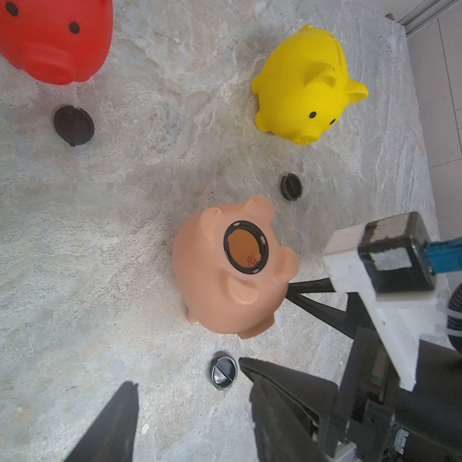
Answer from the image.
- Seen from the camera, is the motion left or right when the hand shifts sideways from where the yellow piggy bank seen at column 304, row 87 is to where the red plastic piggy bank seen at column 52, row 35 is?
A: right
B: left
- B
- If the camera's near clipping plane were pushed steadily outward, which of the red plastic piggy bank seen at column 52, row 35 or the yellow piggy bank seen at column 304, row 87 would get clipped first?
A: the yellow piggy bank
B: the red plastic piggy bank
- B
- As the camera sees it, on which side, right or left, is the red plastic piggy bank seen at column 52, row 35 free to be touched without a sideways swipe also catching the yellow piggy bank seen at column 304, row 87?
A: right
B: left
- B
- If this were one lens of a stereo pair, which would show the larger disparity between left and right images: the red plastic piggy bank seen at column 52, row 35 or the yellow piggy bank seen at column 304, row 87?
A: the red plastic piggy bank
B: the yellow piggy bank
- A
